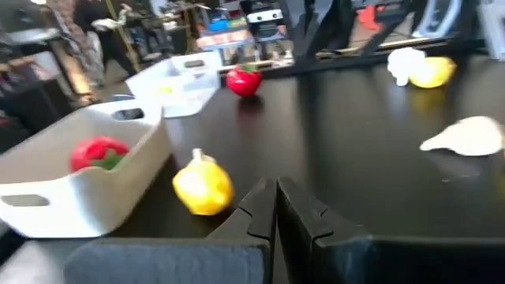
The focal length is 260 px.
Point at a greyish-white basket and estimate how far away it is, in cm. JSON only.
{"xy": [86, 177], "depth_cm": 23.2}
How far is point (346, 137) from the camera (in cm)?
34.5
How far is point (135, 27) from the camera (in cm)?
417.4
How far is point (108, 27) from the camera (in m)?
3.813
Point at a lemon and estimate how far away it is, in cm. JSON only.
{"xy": [203, 187], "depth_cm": 24.6}
